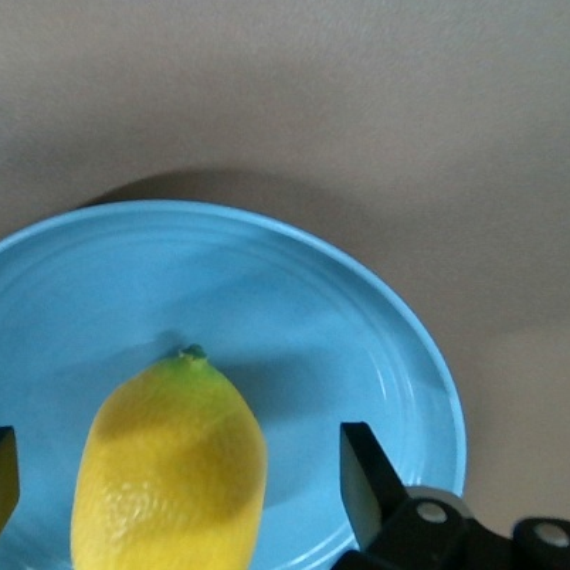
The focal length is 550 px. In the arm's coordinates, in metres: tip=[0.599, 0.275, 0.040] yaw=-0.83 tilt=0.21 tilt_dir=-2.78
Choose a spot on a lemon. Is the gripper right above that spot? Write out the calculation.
Lemon: at (173, 464)
Spot straight below the gripper: (180, 431)
Error right in the picture ≈ 0.000 m
Error up in the picture ≈ -0.005 m
Picture right, in the arm's axes = (cos(yaw), sin(yaw)) = (cos(-0.83), sin(-0.83)) = (0.675, -0.738)
Picture up, in the arm's axes = (-sin(yaw), cos(yaw)) = (0.738, 0.675)
Move = error right × picture right + error up × picture up = 0.000 × (0.675, -0.738) + (-0.005) × (0.738, 0.675) = (-0.004, -0.003) m
Target = tip + move = (0.599, 0.275) + (-0.004, -0.003) = (0.595, 0.272) m
Distance to move = √((-0.004)² + (-0.003)²) = 0.005 m
Lined up (within 0.02 m)? 0.005 < 0.02, so yes
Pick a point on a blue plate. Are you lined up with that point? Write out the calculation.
Blue plate: at (91, 294)
Spot straight below the gripper: (180, 431)
Error right in the picture ≈ -0.037 m
Error up in the picture ≈ 0.027 m
Picture right, in the arm's axes = (cos(yaw), sin(yaw)) = (cos(-0.83), sin(-0.83)) = (0.675, -0.738)
Picture up, in the arm's axes = (-sin(yaw), cos(yaw)) = (0.738, 0.675)
Move = error right × picture right + error up × picture up = -0.037 × (0.675, -0.738) + 0.027 × (0.738, 0.675) = (-0.005, 0.046) m
Target = tip + move = (0.599, 0.275) + (-0.005, 0.046) = (0.594, 0.321) m
Distance to move = √((-0.005)² + 0.046²) = 0.046 m
Lined up (within 0.02 m)? 0.046 ≥ 0.02, so no
